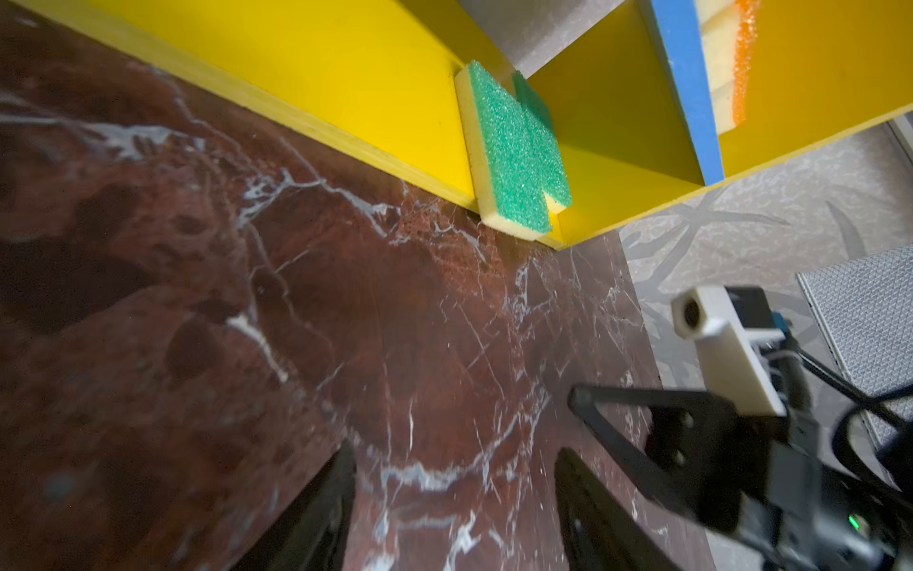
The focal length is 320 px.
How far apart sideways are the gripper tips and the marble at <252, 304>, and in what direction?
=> Left 71 mm
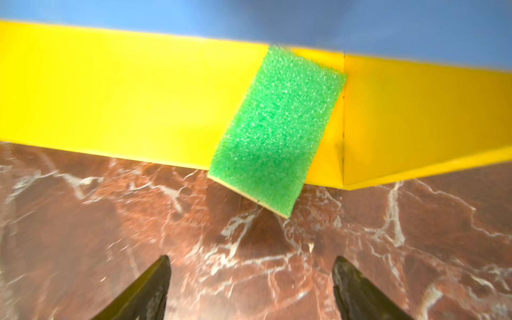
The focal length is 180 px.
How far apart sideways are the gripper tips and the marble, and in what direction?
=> Left 136 mm
